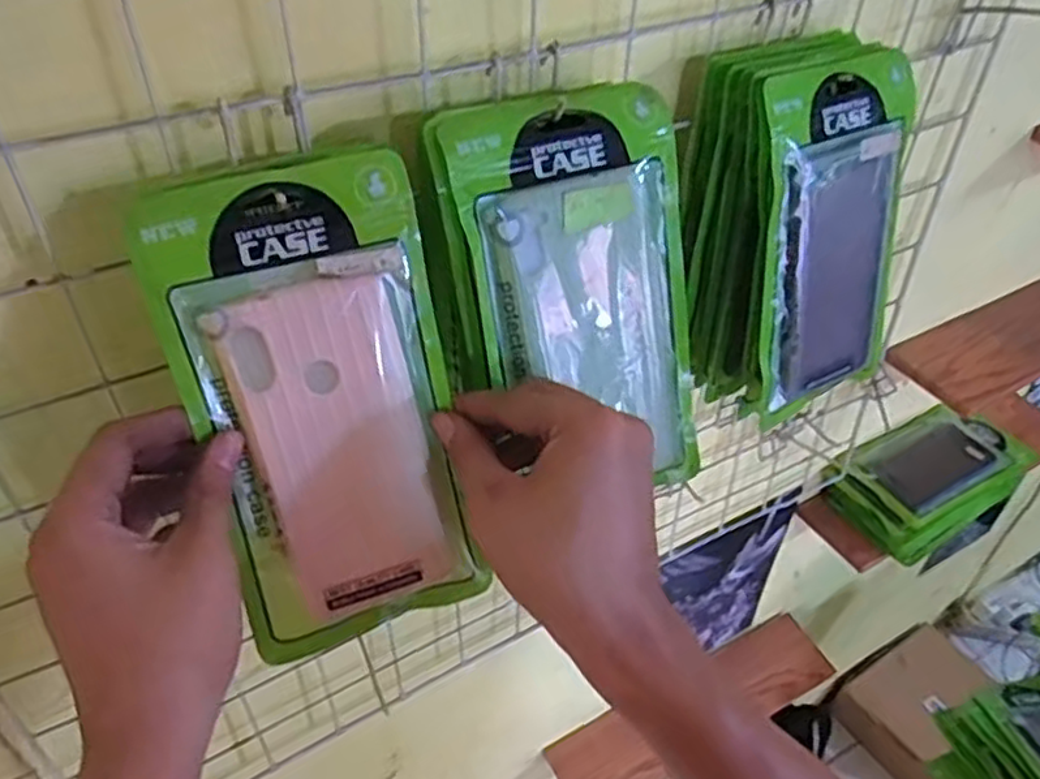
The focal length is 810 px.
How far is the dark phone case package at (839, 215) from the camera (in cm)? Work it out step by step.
Opposite edges: (842, 59), (819, 395)
Real size ~ 20.1 cm
Size in pixels = sqrt((842 - 819)**2 + (395 - 59)**2) = 337 px
Depth = focal length * real size / size in pixels = 810 * 20.1 / 337 = 48.3 cm
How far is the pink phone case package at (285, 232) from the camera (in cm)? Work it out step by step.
Opposite edges: (255, 158), (367, 632)
Real size ~ 21.2 cm
Size in pixels = sqrt((367 - 255)**2 + (632 - 158)**2) = 487 px
Depth = focal length * real size / size in pixels = 810 * 21.2 / 487 = 35.3 cm
